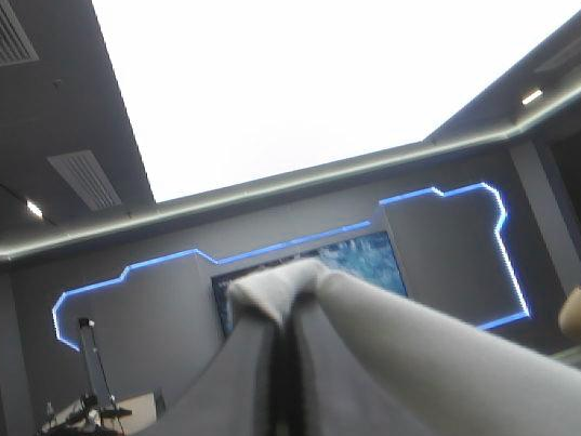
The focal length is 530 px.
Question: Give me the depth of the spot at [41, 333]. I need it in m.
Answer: Looks like 2.637 m.

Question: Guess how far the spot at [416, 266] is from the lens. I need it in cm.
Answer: The camera is 284.1 cm from the spot at [416, 266].

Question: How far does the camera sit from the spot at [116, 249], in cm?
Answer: Looks like 279.8 cm.

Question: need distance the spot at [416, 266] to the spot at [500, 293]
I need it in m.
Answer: It's about 0.458 m.

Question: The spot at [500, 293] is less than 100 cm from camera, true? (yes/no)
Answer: No.

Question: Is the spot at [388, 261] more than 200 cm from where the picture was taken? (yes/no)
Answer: Yes.

